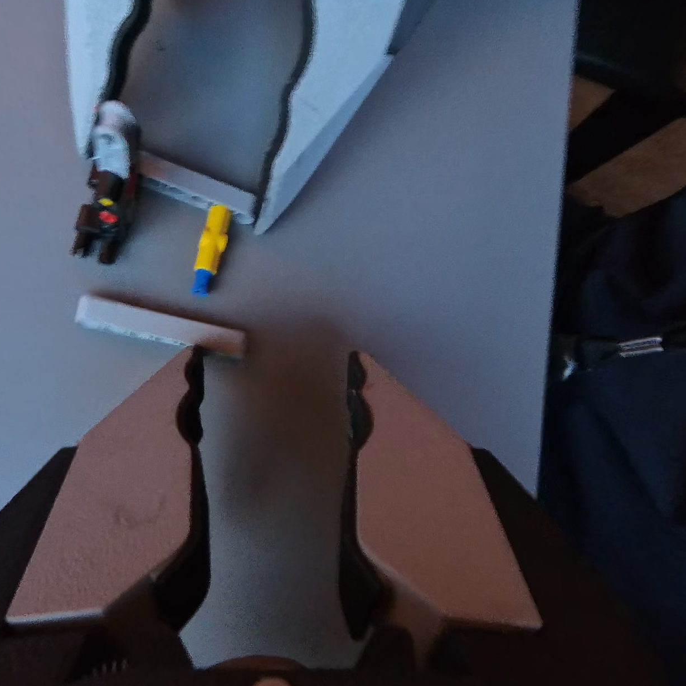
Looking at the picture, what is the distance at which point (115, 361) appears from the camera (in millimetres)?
138

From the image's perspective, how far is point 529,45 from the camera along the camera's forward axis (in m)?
0.250

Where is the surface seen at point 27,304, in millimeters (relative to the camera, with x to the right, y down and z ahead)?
(-101, -12, 129)

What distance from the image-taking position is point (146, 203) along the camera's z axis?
0.153 m

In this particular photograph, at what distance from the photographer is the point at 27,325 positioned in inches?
5.04

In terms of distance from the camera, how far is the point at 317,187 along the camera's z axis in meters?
0.184

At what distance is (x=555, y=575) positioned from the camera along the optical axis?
0.070m

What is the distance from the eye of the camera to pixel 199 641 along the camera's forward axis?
0.428ft

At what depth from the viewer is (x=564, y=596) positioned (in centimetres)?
6.7

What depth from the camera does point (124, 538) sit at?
0.065 m

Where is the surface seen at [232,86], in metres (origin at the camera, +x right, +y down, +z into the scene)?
(-0.045, -0.094, 0.176)

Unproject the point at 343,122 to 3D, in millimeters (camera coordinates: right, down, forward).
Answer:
(-3, -66, 149)
